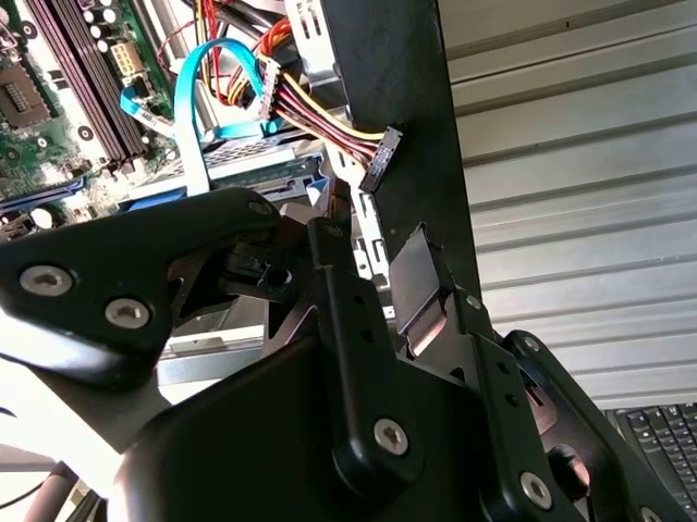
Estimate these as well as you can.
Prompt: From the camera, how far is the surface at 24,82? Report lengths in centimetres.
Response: 31.8

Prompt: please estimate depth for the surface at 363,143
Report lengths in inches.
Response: 5.9

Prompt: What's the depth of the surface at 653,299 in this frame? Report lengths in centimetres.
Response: 37.8

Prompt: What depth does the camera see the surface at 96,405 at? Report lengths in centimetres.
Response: 6.3

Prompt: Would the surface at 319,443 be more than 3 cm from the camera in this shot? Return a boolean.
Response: true

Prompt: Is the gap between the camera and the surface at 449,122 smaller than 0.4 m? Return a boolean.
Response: true

